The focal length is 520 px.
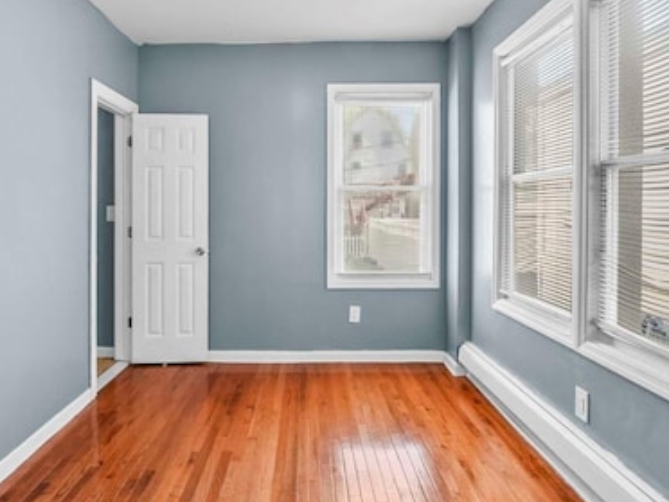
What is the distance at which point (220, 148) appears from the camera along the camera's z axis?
168 inches

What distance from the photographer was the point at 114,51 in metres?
3.67

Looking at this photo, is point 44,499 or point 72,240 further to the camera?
point 72,240

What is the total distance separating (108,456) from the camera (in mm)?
2726

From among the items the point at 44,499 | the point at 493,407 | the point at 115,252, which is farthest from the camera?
the point at 115,252

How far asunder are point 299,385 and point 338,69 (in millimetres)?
2527

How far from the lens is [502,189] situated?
3542 mm

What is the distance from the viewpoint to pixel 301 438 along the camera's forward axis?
301 centimetres

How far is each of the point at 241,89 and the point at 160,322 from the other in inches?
80.5

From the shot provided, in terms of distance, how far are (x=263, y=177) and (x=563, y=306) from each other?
2.46 metres

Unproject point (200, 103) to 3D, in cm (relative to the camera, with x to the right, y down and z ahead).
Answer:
(-113, -124, 421)

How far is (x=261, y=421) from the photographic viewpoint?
3218 millimetres

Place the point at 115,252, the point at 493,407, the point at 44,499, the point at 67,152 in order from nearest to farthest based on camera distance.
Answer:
the point at 44,499 < the point at 67,152 < the point at 493,407 < the point at 115,252

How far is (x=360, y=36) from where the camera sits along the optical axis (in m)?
4.13

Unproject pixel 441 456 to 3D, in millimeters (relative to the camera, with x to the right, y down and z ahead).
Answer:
(534, 1040, 2864)

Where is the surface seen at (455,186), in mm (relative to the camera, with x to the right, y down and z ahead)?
(929, -517, 4149)

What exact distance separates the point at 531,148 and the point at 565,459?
1.67 m

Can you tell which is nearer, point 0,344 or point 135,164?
point 0,344

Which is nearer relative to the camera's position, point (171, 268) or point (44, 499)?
point (44, 499)

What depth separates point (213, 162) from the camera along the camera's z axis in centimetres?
426

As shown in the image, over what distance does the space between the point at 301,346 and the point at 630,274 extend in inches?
107

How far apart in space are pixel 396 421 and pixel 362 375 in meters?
0.90

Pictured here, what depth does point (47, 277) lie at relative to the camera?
2.82 meters
